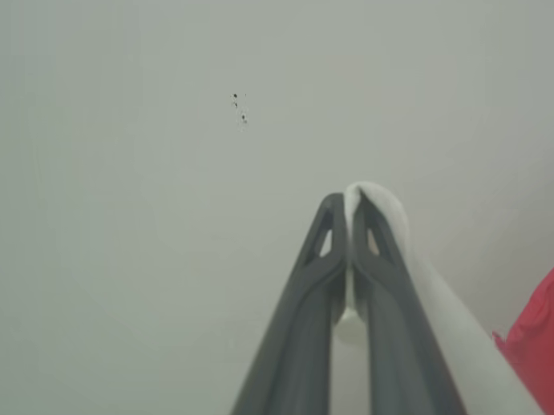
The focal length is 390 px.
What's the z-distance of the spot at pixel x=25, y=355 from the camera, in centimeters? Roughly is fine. 46
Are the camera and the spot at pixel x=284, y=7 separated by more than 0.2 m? Yep.
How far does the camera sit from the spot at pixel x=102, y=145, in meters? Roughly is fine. 0.46
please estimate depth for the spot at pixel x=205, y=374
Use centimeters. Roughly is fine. 48
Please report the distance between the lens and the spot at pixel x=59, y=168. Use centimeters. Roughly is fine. 45
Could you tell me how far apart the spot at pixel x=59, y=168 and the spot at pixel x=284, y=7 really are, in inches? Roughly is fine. 13
